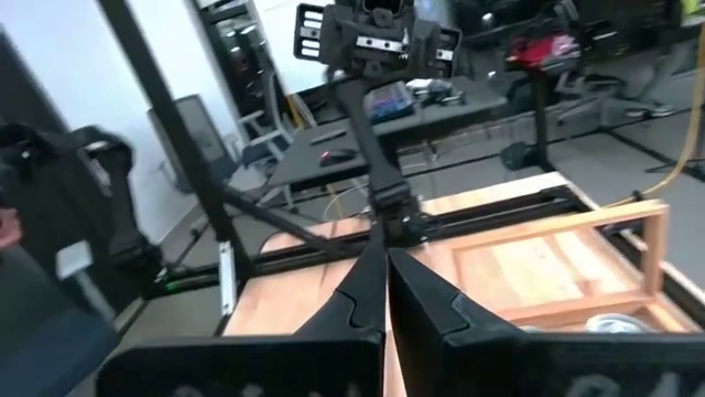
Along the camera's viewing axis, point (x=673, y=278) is 49.8 cm out.
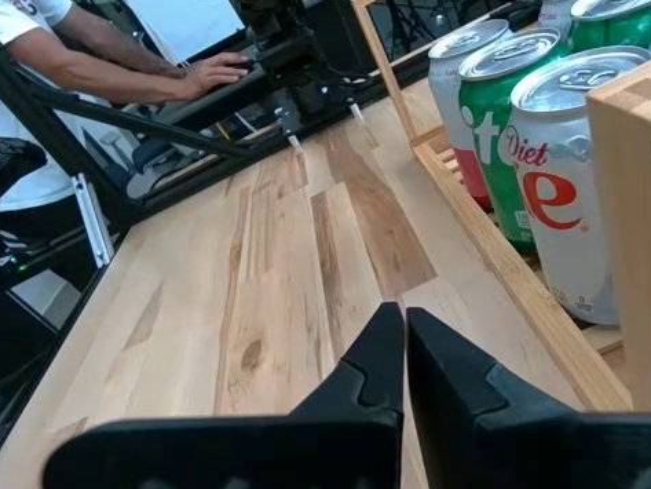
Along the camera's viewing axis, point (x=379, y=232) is 39.9 cm out.
